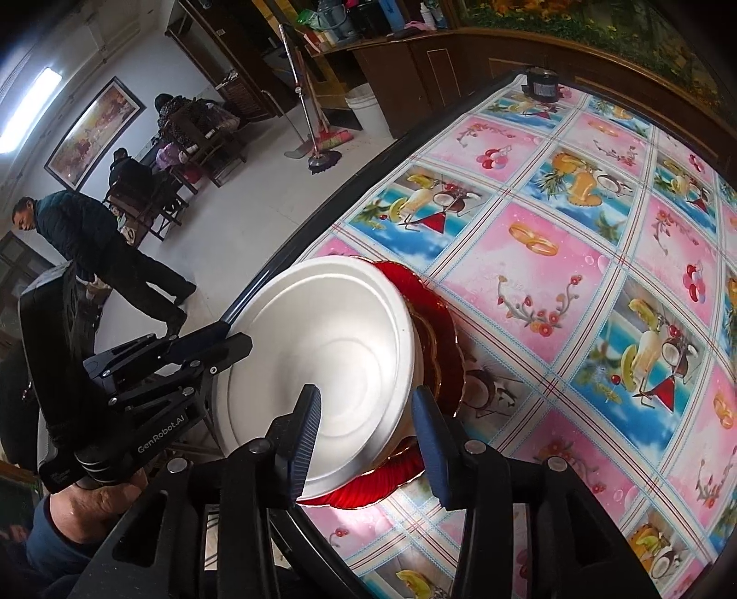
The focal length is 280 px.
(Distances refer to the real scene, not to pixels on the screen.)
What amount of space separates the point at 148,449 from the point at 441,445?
132 mm

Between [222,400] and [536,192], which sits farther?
[536,192]

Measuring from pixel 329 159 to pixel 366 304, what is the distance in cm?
195.4

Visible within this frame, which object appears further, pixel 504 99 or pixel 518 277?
pixel 504 99

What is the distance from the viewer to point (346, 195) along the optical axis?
35.9 cm

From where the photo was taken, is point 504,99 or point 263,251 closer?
point 504,99

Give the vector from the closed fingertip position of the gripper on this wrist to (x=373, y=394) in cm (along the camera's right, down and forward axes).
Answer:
(0.5, 1.4, 5.4)

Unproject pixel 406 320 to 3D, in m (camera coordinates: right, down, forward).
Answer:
(0.021, 0.001, 0.139)

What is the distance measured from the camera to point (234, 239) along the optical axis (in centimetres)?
186.6

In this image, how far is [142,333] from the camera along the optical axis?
6.390 feet

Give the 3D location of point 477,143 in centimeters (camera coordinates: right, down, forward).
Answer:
(15.6, -24.0, 31.2)

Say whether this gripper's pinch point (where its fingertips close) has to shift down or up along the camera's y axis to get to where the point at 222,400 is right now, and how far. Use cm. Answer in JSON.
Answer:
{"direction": "down", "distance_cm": 2.2}

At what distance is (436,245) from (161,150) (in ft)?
11.711

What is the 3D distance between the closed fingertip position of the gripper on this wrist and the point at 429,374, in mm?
83

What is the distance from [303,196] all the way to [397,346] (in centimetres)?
182.6

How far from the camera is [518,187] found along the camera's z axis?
261 millimetres

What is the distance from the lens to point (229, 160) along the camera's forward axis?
2625mm

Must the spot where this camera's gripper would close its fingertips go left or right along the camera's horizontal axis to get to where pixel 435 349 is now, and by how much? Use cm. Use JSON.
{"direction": "right", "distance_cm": 5.0}

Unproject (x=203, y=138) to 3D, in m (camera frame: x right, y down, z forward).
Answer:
(-1.600, -1.792, 2.054)

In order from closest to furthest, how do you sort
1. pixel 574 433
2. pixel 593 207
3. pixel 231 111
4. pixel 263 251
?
pixel 574 433 → pixel 593 207 → pixel 263 251 → pixel 231 111

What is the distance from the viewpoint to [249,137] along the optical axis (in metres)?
2.903

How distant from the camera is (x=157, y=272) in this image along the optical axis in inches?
59.82

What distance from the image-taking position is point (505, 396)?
0.635ft

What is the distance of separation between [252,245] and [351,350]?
1.757 metres

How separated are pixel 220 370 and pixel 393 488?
0.136m

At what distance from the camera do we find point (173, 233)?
2573 millimetres

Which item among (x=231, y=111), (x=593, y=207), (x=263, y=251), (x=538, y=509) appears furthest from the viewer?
(x=231, y=111)
